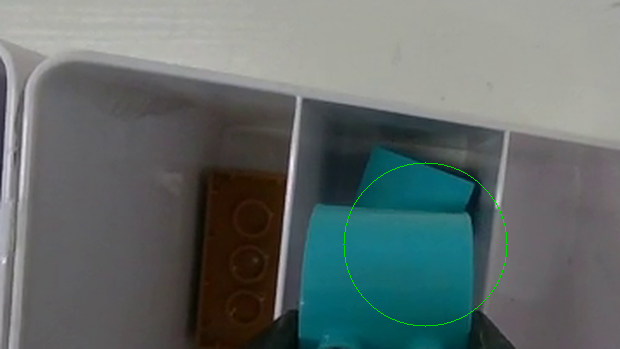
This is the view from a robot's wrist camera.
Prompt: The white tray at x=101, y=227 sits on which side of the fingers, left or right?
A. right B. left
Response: B. left

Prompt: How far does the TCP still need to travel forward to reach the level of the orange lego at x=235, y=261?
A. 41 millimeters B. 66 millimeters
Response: B. 66 millimeters

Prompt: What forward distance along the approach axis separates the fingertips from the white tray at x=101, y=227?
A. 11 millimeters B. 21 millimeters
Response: B. 21 millimeters

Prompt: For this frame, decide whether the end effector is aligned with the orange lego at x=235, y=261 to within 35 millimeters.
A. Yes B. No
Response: B. No

